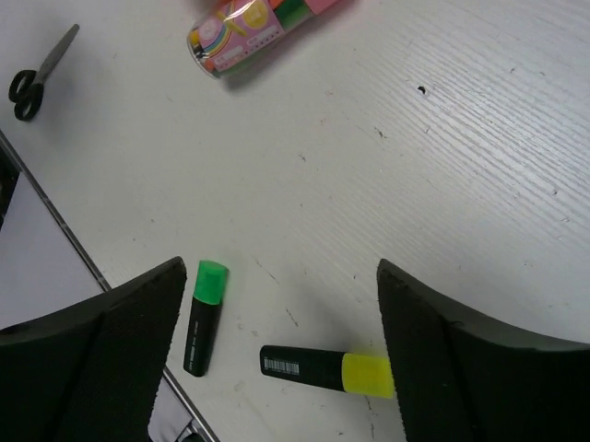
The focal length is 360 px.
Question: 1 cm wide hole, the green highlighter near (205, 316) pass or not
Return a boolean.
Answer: False

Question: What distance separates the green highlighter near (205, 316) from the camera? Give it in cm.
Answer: 31.1 cm

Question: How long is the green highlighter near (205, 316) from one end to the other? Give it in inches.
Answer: 4.2 in

